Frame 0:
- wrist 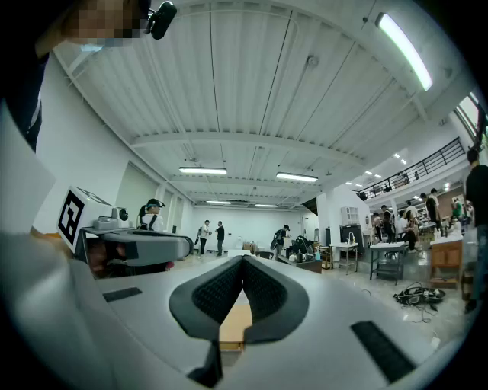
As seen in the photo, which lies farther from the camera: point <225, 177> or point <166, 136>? point <225, 177>
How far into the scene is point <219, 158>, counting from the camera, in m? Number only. 2.62
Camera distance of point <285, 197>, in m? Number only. 5.06
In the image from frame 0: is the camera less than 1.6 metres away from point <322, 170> No
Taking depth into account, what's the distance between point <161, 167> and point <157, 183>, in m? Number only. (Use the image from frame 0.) 0.67
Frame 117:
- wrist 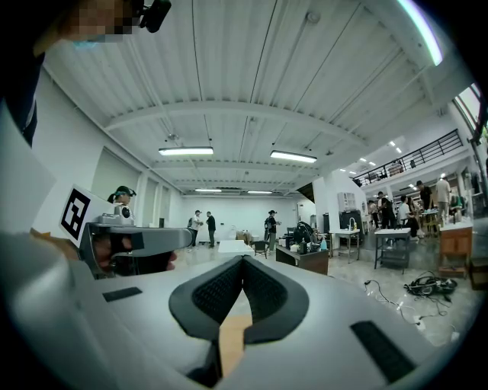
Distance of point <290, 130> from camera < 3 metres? Yes
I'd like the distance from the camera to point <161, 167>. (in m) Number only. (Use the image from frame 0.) 2.84
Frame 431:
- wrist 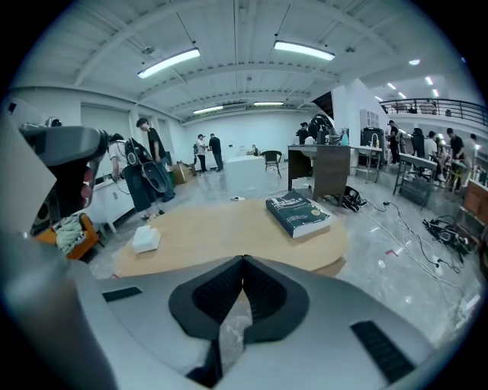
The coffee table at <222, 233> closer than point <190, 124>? Yes
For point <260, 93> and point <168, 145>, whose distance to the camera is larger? point <168, 145>
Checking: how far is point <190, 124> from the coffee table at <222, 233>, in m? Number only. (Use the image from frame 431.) 5.51
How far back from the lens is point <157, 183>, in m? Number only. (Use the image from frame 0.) 3.18
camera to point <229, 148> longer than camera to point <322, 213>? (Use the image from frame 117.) No
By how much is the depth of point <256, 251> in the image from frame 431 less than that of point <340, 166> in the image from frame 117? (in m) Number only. 2.27
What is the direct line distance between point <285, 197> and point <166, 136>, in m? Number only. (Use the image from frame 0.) 4.83
